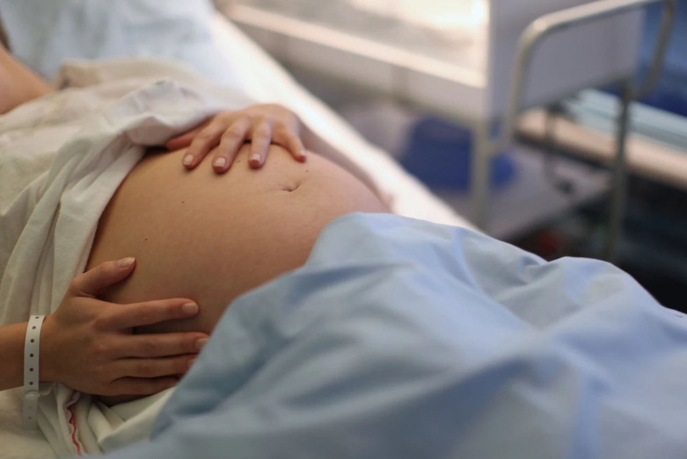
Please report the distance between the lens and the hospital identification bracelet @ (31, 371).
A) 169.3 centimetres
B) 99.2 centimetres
B
